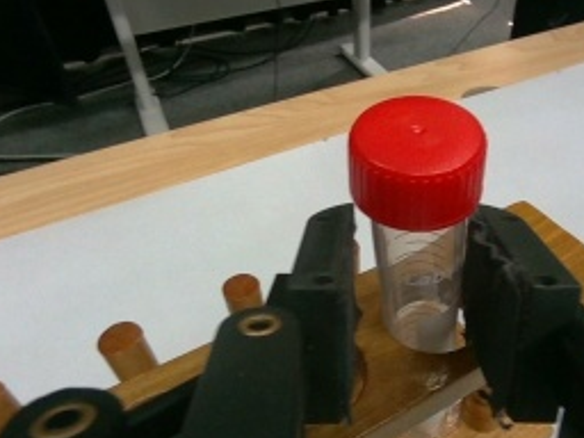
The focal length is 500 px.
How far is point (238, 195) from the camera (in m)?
0.276
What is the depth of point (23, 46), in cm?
127.7
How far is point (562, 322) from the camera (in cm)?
7.1
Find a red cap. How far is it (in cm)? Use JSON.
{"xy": [416, 138], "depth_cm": 7.0}
